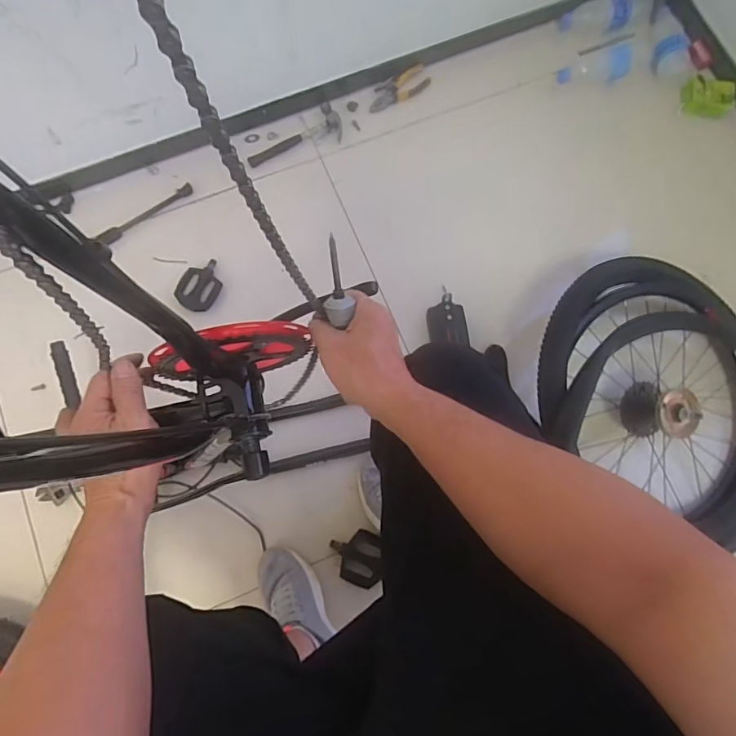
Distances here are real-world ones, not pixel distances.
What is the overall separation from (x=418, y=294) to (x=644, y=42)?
0.74 m

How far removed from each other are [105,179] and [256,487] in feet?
2.37

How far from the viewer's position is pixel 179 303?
3.207ft

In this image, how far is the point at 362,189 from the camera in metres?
1.03

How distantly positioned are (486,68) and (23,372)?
3.831ft

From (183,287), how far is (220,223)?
15.5 cm

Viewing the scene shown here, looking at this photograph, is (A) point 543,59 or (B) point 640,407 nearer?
(B) point 640,407

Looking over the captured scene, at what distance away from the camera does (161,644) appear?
0.47 metres

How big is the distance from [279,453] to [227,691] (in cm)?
45.2

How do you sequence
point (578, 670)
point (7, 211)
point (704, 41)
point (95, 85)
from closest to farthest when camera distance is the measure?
point (7, 211) < point (578, 670) < point (95, 85) < point (704, 41)

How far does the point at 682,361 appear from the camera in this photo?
867mm

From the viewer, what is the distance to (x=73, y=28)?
2.538ft

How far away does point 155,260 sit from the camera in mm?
1007

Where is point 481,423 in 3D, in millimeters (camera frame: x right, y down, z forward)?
(85, 42, 360)

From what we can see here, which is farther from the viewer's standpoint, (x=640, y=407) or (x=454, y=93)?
(x=454, y=93)

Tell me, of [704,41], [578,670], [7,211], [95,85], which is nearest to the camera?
[7,211]

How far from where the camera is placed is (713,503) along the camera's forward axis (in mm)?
869

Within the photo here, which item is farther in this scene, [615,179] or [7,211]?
[615,179]

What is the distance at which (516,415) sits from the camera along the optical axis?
466 millimetres

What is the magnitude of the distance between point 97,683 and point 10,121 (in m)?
0.99

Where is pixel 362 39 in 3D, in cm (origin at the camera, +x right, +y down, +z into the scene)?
(-1.1, -71.2, 104.8)

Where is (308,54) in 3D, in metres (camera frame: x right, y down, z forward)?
(-0.123, -0.646, 0.995)

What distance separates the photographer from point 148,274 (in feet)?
3.26
